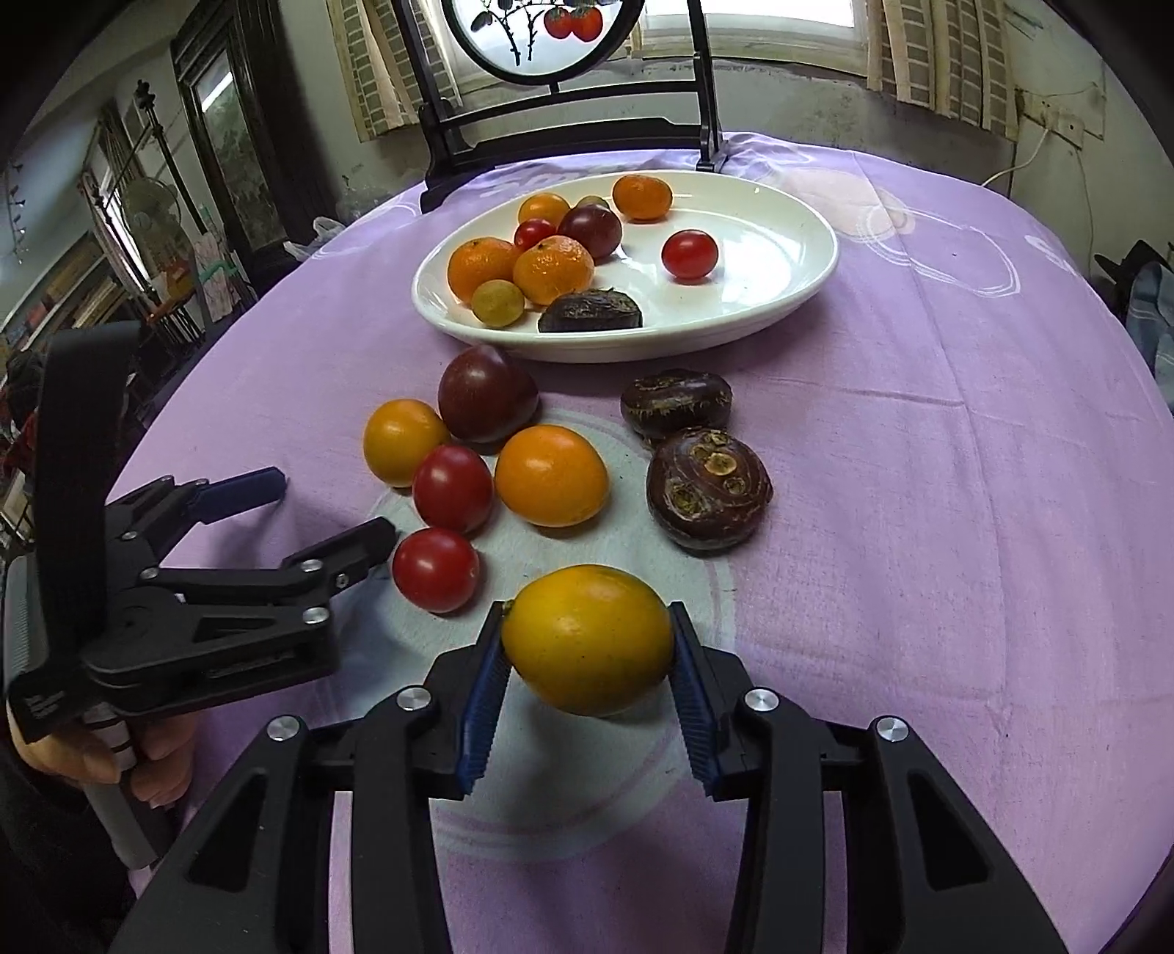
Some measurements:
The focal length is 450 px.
I need the width of the yellow fruit. [centimeters] Number only. -> 3.7
How far away does the white plate sit from the point where this was shot, in centimeters? Number only. -> 15.9
I'd like the distance from the camera to the yellow fruit. [centimeters] Number only. -> 9.4
